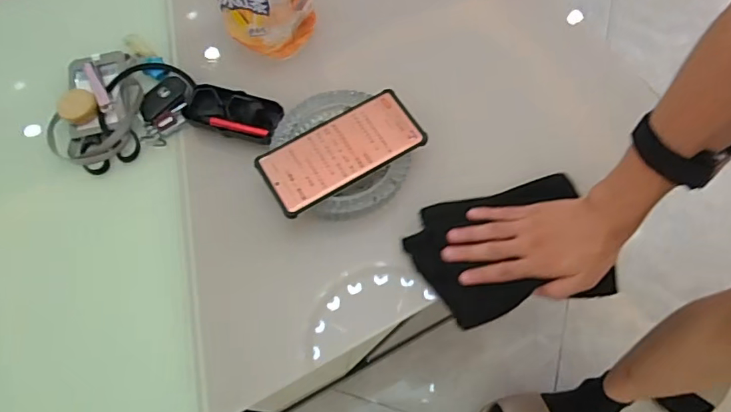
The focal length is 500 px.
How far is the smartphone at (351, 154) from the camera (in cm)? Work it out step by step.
Edge pixels: (269, 189), (409, 112)
Real size parallel to the image plane ≈ 16.6 cm
Size in pixels = √((409 − 269)² + (189 − 112)²) = 160 px
Depth = focal length × real size ÷ size in pixels = 500 × 16.6 ÷ 160 = 51.9 cm
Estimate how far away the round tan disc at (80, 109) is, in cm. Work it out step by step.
Edge pixels: (56, 108), (98, 108)
Real size parallel to the image plane ≈ 4.8 cm
Size in pixels = 98 − 56 = 42 px
Depth = focal length × real size ÷ size in pixels = 500 × 4.8 ÷ 42 = 57.1 cm
